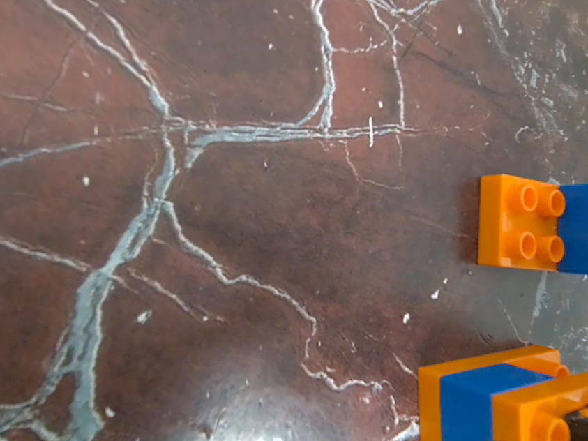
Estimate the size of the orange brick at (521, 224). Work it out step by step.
Actual size ≈ 3.0 cm
Opposite edges: (520, 267), (523, 179)
Size in the image = √((523 - 520)² + (267 - 179)²) = 88 px
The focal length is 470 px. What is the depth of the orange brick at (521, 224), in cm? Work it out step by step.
Depth = focal length × actual size / size in the image = 470 × 3.0 / 88 = 16.0 cm
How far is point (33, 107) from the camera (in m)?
0.11
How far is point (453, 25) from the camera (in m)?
0.18
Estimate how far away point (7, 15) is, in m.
0.11
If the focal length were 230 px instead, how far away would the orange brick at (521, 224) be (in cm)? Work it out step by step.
Depth = focal length × actual size / size in the image = 230 × 3.0 / 88 = 7.8 cm
